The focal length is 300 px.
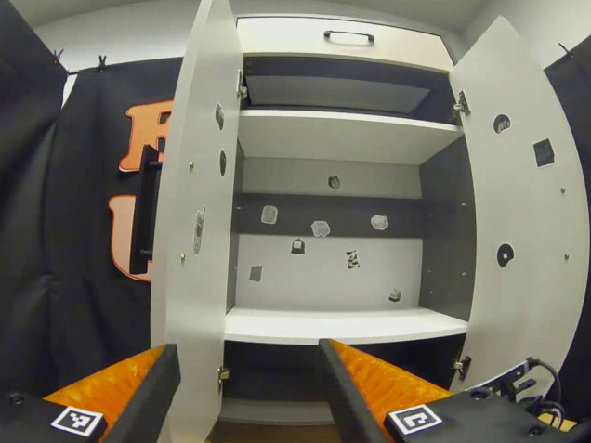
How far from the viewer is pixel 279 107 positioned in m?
0.765

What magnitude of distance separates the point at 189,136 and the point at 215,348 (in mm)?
338

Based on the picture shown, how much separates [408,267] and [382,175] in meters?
0.292

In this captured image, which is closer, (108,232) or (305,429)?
(305,429)

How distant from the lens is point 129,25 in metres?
1.178

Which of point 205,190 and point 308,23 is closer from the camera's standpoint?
point 205,190

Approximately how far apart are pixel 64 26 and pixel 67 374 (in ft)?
7.850

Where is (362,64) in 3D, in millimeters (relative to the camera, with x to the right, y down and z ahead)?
(160, -379, 550)

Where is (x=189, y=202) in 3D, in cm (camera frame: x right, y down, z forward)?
(-10.0, -2.0, 26.7)

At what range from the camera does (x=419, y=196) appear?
30.66 inches

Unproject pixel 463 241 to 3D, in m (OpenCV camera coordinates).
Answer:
(0.361, 0.049, 0.563)

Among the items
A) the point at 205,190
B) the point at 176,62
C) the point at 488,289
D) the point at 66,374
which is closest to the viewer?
the point at 205,190

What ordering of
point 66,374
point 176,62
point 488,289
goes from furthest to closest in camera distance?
point 176,62 > point 66,374 > point 488,289

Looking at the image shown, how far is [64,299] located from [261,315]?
24.81 inches

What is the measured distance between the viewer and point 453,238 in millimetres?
607

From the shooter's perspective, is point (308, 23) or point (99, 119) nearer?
point (308, 23)

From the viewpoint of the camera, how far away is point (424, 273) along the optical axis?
73.5 centimetres

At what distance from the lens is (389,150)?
0.687 m

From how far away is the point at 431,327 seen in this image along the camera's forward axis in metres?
0.518

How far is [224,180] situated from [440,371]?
0.649 meters

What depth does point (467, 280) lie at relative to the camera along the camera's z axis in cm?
53.0

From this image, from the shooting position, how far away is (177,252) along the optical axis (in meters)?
0.237

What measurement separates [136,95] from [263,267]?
0.799 meters
